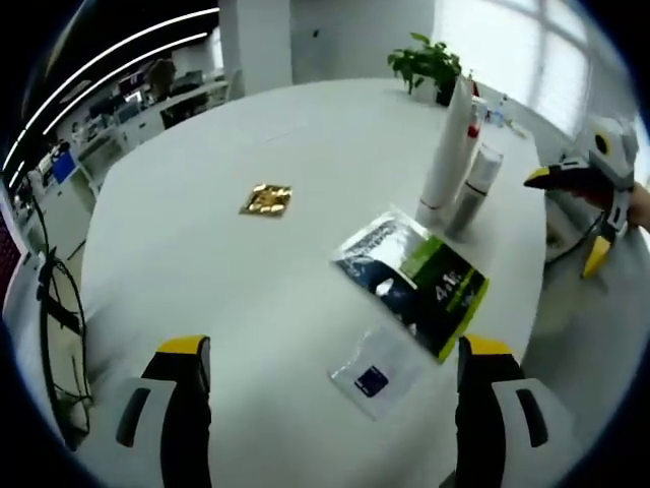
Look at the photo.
Find which of the point at (339, 162) and the point at (451, 226) lies farther from the camera.
=> the point at (339, 162)
How far does the white tabletop at (203, 275) lie from the point of view of this shot in inches?
=> 8.5 inches
Quick one: the point at (412, 358) or the point at (259, 307), which is farther out from the camera?
=> the point at (259, 307)
Which is further into the scene, the point at (271, 79) or the green sachet at (410, 283)?
=> the point at (271, 79)
I want to know how far the green sachet at (410, 283) is from the white tabletop at (203, 275). [inches]
=> 8.9 inches
Work out how far the point at (493, 330) is from the camera's viewpoint. [inches]
=> 6.6 inches
So how far is the point at (339, 162) from the point at (412, 358) in inches?
=> 12.4 inches
